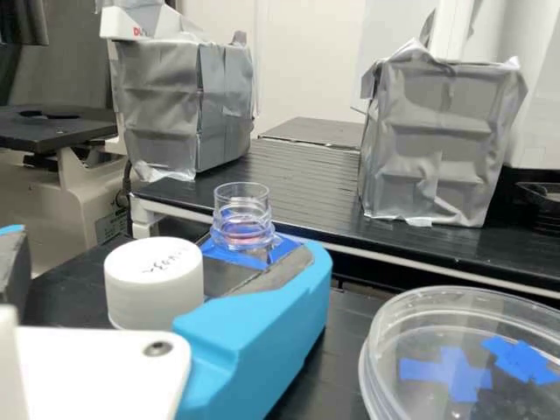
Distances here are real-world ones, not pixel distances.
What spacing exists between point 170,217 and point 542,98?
0.960ft

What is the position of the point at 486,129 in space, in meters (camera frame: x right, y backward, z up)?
(0.136, -0.258, 0.053)

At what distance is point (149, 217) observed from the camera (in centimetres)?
31.4

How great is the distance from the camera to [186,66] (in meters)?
0.320

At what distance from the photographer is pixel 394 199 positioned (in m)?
0.283

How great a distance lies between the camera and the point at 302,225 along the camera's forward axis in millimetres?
268

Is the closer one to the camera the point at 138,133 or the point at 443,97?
the point at 443,97

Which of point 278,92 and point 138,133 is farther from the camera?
point 278,92

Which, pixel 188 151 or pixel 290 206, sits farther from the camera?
pixel 188 151

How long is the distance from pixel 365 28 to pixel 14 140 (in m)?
0.473

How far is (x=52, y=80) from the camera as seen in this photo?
0.974 metres

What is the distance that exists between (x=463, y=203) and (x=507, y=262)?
0.183 ft

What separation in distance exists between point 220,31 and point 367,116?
2.973 feet

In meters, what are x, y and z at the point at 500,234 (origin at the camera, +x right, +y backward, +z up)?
(0.154, -0.273, -0.017)

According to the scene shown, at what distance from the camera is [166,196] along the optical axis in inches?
12.07

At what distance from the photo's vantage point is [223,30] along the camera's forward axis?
1.073 m

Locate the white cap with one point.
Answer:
[153, 289]

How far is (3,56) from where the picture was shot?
37.89 inches
